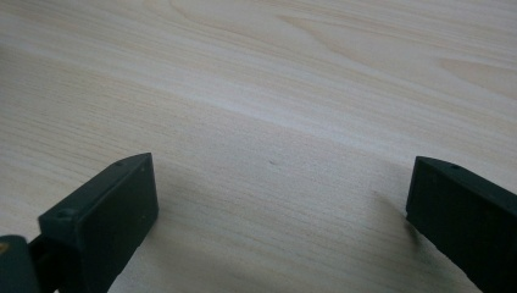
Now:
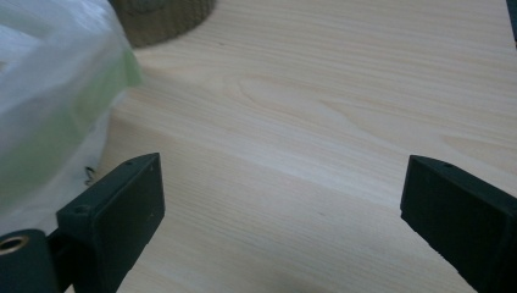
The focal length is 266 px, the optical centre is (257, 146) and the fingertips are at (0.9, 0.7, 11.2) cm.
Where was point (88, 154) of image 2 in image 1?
out of view
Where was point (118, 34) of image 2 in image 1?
out of view
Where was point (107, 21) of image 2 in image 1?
out of view
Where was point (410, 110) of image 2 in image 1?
[396, 28]
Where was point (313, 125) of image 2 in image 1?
[267, 45]
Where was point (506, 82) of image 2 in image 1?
out of view
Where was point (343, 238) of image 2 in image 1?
[302, 195]
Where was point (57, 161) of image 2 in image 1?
out of view
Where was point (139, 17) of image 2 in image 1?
out of view
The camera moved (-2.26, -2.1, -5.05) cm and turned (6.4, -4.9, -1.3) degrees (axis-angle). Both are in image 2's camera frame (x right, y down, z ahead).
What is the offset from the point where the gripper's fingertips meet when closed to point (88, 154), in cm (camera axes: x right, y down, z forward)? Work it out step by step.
Match in image 1: out of view, so can't triangulate
Estimated depth ≈ 18.1 cm
Right of the camera = (x - centre x) × depth / focal length = (88 - 257) × 18.1 / 266 = -11.5 cm
Down from the camera = (y - centre y) × depth / focal length = (154 - 146) × 18.1 / 266 = 0.5 cm
From the fingertips = (right, down, depth) - fingertips = (-11.5, 0.5, 18.1) - (0.9, 0.7, 11.2) = (-12.4, -0.2, 6.9) cm
Between the fingers? no
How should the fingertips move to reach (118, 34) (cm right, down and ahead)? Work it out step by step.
Match in image 1: out of view, so can't triangulate
Estimated depth ≈ 17.6 cm
Right of the camera = (x - centre x) × depth / focal length = (118 - 257) × 17.6 / 266 = -9.2 cm
Down from the camera = (y - centre y) × depth / focal length = (34 - 146) × 17.6 / 266 = -7.4 cm
From the fingertips = (right, down, depth) - fingertips = (-9.2, -7.4, 17.6) - (0.9, 0.7, 11.2) = (-10.1, -8.1, 6.4) cm
Between the fingers? no
